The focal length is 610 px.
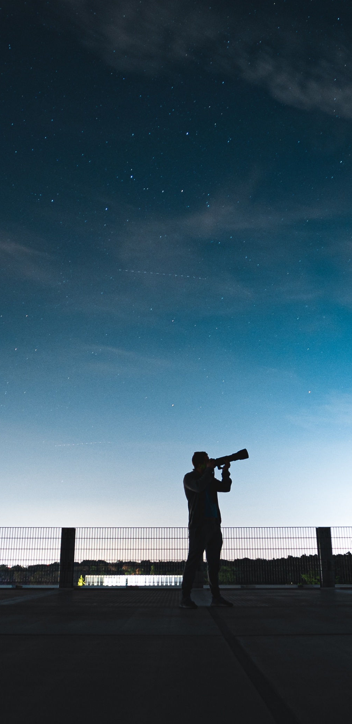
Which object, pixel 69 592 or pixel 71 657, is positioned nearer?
pixel 71 657

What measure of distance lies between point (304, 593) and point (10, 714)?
10633 millimetres

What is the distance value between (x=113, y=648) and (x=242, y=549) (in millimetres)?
16935

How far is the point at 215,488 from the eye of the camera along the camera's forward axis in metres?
7.28

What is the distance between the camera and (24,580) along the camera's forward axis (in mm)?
18155

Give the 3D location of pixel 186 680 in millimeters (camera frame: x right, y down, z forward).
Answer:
(51, 1557, 2996)

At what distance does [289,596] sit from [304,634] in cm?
641

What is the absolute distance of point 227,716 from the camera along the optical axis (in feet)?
7.56

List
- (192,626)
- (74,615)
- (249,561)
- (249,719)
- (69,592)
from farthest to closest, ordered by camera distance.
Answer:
(249,561)
(69,592)
(74,615)
(192,626)
(249,719)

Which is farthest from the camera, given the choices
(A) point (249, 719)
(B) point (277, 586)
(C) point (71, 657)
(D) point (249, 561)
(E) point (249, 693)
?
(D) point (249, 561)

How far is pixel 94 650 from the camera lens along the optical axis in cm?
401

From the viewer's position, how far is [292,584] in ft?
56.7

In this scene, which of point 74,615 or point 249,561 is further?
point 249,561

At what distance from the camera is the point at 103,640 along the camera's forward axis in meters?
4.50

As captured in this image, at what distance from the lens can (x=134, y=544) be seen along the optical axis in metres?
19.8

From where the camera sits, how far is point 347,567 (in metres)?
18.3

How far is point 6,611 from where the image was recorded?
7209mm

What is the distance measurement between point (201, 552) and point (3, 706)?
478 cm

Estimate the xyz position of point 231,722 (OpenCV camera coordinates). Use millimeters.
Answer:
(201, 1309, 2227)

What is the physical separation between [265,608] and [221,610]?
2.57ft

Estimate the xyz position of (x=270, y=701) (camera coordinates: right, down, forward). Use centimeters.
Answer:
(38, 140, 251)

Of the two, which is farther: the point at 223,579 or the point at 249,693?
the point at 223,579

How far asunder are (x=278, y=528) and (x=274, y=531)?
0.19 m
